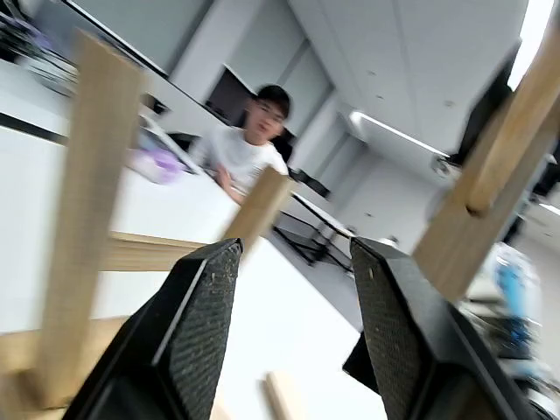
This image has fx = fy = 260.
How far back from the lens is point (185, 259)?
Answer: Its depth is about 7.4 cm.
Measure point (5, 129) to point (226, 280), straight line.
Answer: Roughly 62.7 cm.
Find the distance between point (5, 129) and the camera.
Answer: About 45.2 cm.
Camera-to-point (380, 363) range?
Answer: I'd say 7.3 cm.
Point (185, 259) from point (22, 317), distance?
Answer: I'd say 25.8 cm.
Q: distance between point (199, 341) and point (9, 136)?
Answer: About 61.1 cm, straight-line.
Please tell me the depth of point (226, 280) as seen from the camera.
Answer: It's 8.4 cm away.
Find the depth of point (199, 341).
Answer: Roughly 6.5 cm from the viewpoint.
